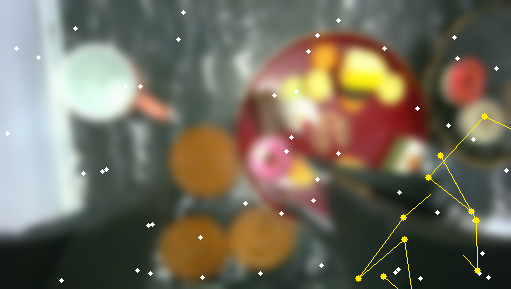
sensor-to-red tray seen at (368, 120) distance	419 mm
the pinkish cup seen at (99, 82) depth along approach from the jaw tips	198 mm
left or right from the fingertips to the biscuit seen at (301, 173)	right
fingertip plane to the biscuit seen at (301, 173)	147 mm
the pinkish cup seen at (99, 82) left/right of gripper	left
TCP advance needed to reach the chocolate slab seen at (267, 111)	191 mm
